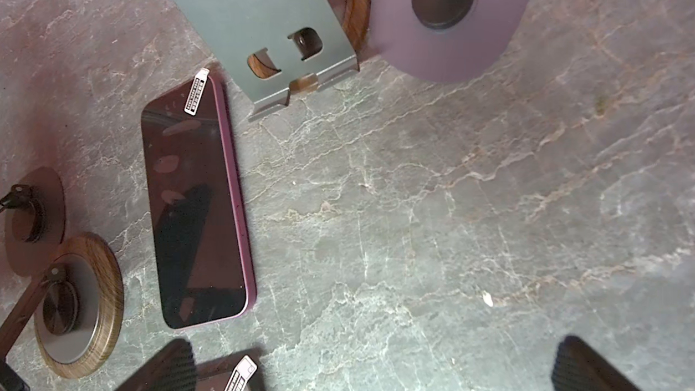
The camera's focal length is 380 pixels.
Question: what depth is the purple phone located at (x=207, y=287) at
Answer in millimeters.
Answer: 231 mm

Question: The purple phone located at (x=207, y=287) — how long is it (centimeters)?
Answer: 14.4 cm

